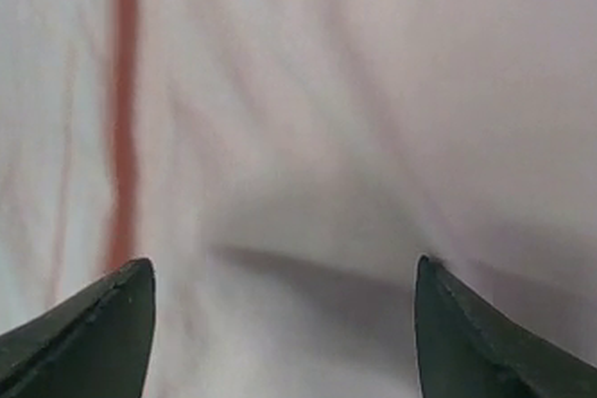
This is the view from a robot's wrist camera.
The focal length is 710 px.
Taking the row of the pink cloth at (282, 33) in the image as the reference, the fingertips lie below it.
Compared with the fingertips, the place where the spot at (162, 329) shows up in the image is lower.
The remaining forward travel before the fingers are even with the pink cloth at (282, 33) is 4.1 cm.
